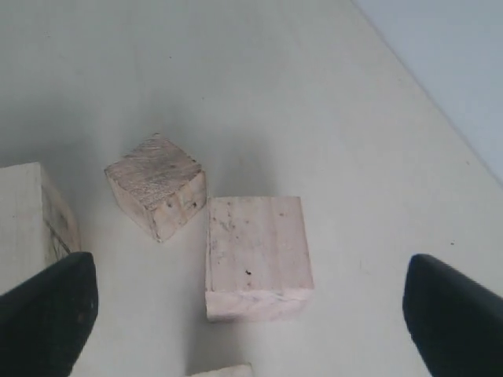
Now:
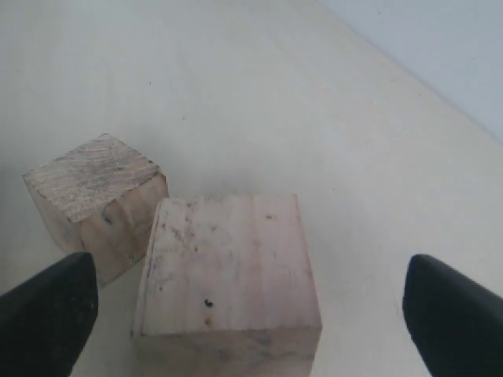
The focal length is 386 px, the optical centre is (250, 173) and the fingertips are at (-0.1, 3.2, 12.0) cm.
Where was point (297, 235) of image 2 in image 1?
[300, 228]
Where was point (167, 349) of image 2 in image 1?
[224, 297]
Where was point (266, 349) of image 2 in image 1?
[280, 297]
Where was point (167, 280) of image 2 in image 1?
[222, 257]
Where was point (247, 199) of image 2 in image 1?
[266, 200]
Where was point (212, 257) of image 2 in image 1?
[247, 243]
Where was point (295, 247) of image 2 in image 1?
[299, 236]
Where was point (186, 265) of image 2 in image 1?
[232, 248]
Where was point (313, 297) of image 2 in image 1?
[309, 270]
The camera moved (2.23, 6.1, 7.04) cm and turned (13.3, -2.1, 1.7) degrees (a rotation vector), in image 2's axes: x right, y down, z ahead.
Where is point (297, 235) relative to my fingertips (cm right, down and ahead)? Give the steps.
Same point in image 1: (300, 228)
Lens distortion: small
With the camera's turn undone = (300, 228) rotated by (-13.3, 2.1, -1.7) degrees = (321, 323)
Shift in y = 323 - 235 = 88 px
Pixels from centre = 323 - 173 = 150 px
Depth = (focal length × move down - pixels from centre × move ahead) / shift = (386 × 6.1 - 150 × 7.04) / 88 = (2354.6 - 1056) / 88 = 1298.6 / 88 = 14.8 cm
Right of the camera = (x - centre x) × depth / focal length = (297 - 250) × 14.8 / 386 = 1.8 cm
Down from the camera = (y - centre y) × depth / focal length = (235 - 173) × 14.8 / 386 = 2.4 cm
Offset = (right, down, depth) - fingertips = (1.8, 2.4, 14.8) - (-0.1, 3.2, 12.0) = (1.9, -0.8, 2.8) cm
Would the fingertips close on that exact spot? no
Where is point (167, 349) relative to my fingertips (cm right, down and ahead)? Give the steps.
Same point in image 1: (224, 297)
Lens distortion: small
With the camera's turn undone = (224, 297) rotated by (-13.3, 2.1, -1.7) degrees = (242, 406)
Shift in x = 242 - 167 = 75 px
Pixels from centre = 242 - 250 = -8 px
Depth = (focal length × move right - pixels from centre × move ahead) / shift = (386 × 2.23 - (-8) × 7.04) / 75 = (860.78 - (-56.32)) / 75 = 917.1 / 75 = 12.2 cm
Right of the camera = (x - centre x) × depth / focal length = (167 - 250) × 12.2 / 386 = -2.6 cm
Down from the camera = (y - centre y) × depth / focal length = (349 - 173) × 12.2 / 386 = 5.6 cm
Offset = (right, down, depth) - fingertips = (-2.6, 5.6, 12.2) - (-0.1, 3.2, 12.0) = (-2.5, 2.4, 0.2) cm
Would the fingertips close on that exact spot? no
